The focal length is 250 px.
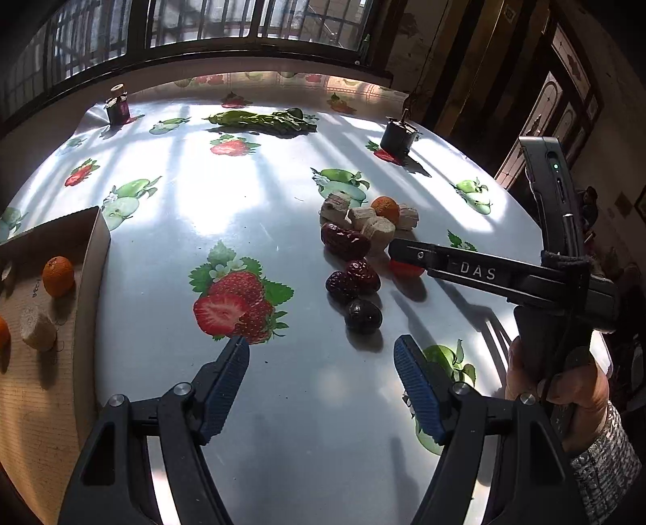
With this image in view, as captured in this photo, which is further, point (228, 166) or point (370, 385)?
point (228, 166)

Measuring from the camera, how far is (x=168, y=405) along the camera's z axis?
6.3 cm

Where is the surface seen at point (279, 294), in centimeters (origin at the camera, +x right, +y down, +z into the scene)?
(-3.2, 1.6, 18.4)

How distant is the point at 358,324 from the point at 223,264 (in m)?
0.114

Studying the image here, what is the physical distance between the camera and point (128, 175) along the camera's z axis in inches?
9.31

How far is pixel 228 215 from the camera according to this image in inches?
8.78

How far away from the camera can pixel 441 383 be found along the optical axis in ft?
0.243

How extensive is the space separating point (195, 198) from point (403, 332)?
0.781 feet

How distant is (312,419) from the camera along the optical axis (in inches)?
5.25

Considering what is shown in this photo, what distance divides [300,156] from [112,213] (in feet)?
0.851

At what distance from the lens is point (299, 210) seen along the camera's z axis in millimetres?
247

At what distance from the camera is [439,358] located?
176mm

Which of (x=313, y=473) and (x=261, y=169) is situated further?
(x=261, y=169)

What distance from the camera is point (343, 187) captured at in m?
0.294

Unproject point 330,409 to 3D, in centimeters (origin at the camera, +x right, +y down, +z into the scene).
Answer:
(0.6, 8.6, 13.9)

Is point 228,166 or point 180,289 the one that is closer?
point 180,289

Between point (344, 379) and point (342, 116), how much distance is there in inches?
22.02

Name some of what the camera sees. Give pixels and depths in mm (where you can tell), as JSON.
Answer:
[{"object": "dark wrinkled date", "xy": [341, 286], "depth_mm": 183}, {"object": "cardboard tray", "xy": [96, 238]}]
